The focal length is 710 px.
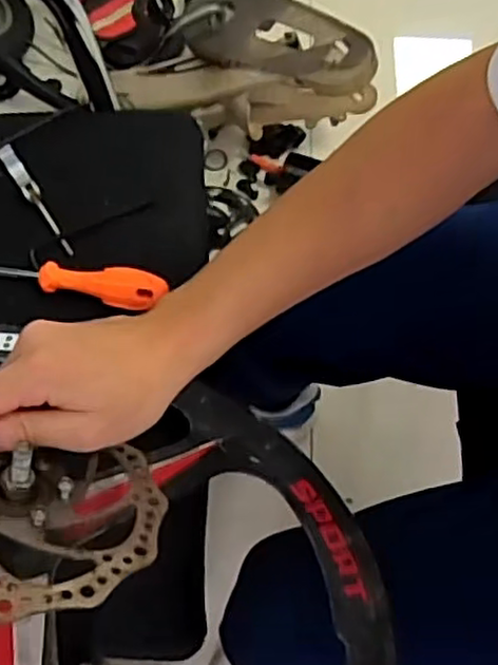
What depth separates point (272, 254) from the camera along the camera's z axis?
386 millimetres

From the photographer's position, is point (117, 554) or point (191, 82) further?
point (191, 82)

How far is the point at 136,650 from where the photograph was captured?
48.5cm

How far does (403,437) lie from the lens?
39.49 inches

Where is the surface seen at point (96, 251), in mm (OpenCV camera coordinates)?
(-133, -70, 611)

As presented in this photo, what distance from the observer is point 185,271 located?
63.7 centimetres

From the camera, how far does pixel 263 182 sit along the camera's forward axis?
1175mm

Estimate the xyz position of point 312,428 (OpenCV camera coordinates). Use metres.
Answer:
(0.087, 0.132, 0.990)

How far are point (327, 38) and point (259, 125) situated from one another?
17.3 centimetres

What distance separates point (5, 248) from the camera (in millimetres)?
645

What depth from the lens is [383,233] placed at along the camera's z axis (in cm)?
40.1

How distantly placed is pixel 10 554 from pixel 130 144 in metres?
0.422

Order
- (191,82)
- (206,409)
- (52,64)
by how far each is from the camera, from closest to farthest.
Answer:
(206,409) < (191,82) < (52,64)

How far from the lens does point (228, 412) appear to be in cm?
52.2

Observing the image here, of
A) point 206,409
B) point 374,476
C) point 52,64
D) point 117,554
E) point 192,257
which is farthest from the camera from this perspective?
point 52,64

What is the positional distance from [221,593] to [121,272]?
569mm

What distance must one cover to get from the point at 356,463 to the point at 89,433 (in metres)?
0.684

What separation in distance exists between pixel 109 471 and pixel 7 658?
139 mm

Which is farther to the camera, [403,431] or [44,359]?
[403,431]

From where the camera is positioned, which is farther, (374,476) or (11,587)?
(374,476)

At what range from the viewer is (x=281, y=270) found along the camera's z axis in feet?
1.276

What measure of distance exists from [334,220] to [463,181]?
0.076m

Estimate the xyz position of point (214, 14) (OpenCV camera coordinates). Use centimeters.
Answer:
(-5.4, -49.9, 110.4)
